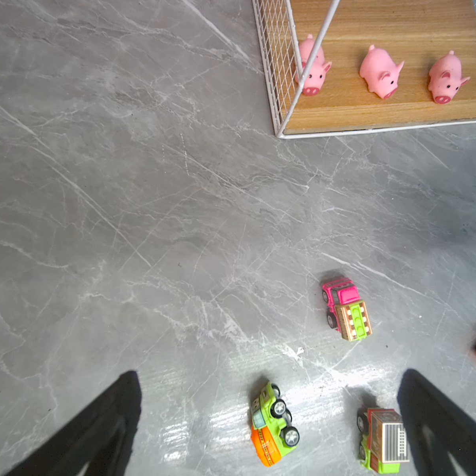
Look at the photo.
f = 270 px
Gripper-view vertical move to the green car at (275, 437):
Down
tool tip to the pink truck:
158 millimeters
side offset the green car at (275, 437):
Right 4 millimeters
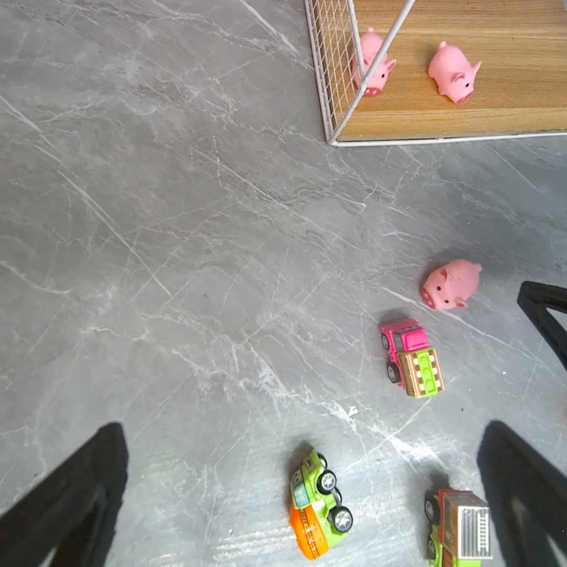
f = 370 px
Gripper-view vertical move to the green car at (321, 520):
Down
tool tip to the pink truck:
186 millimeters
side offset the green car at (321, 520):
Right 11 millimeters
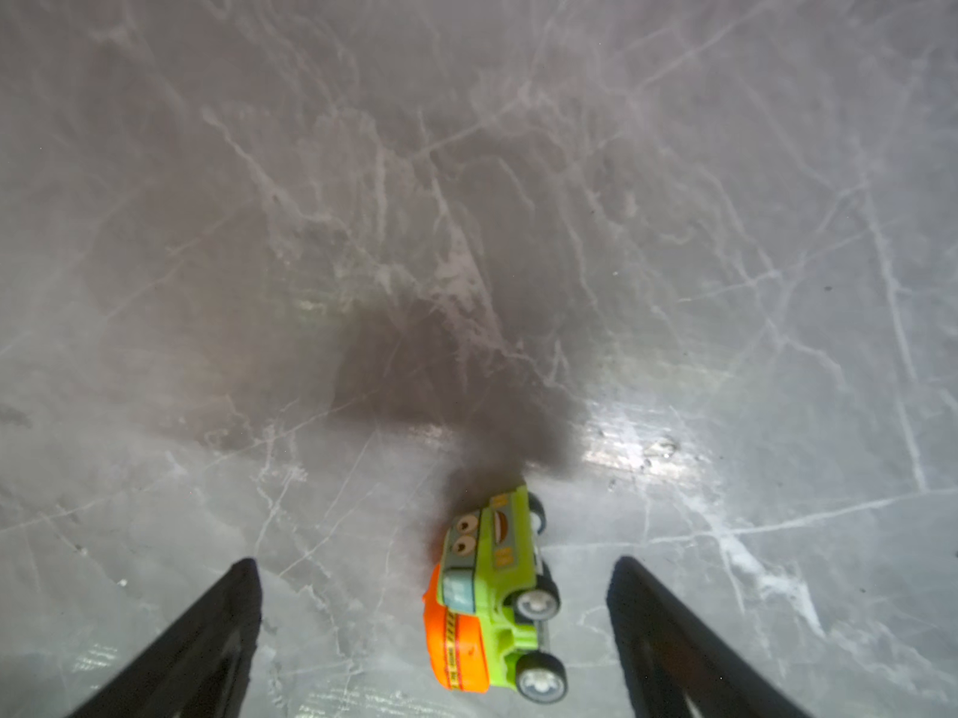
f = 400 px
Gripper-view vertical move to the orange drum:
Down
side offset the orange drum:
Right 5 millimeters
